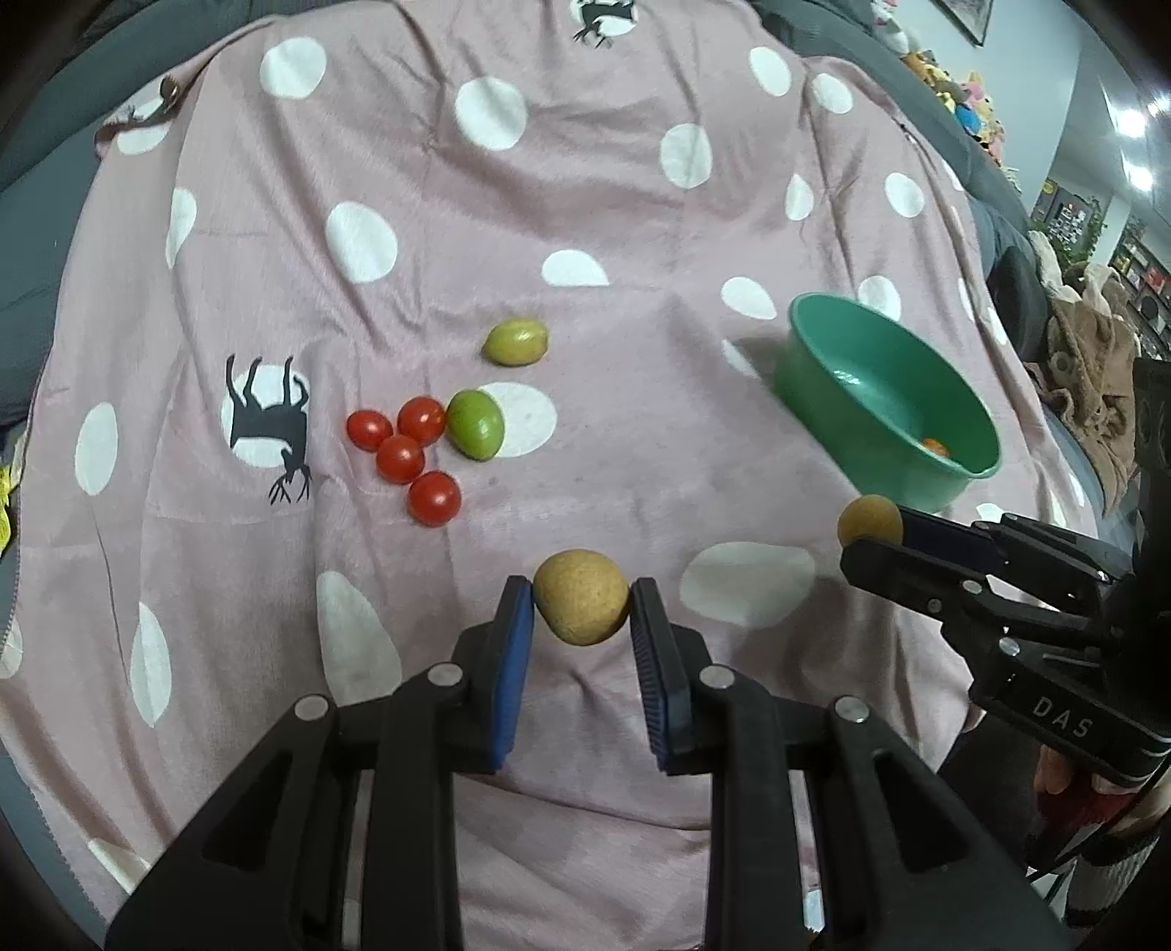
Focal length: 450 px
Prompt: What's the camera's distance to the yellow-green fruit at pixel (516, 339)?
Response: Roughly 31.0 centimetres from the viewpoint.

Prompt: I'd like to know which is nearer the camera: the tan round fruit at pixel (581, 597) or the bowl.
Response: The tan round fruit is closer.

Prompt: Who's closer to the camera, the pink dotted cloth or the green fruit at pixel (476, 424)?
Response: It looks like the green fruit is nearer.

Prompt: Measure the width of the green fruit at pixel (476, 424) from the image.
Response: Somewhere near 3.5 centimetres.

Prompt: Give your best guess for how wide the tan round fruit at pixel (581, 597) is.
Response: Around 2.5 centimetres, I'd say.

